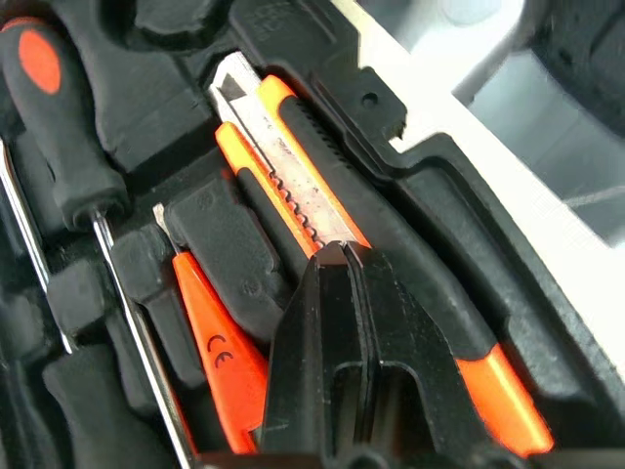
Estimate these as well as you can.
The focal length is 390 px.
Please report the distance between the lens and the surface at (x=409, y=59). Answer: approximately 13.0 cm
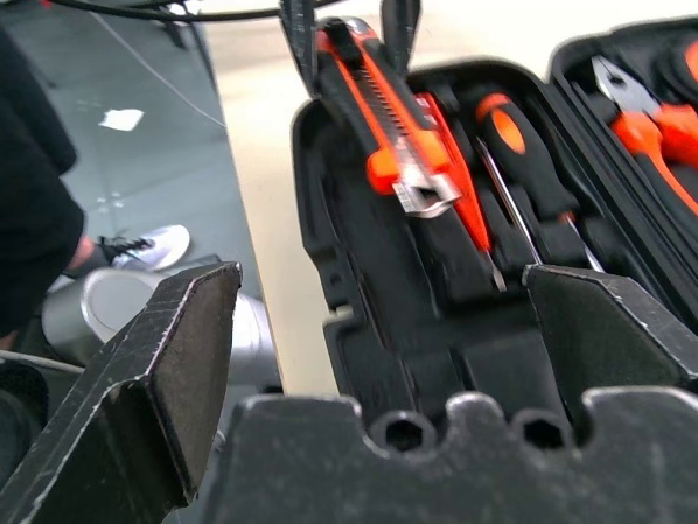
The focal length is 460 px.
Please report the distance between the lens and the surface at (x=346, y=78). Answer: approximately 20.9 cm
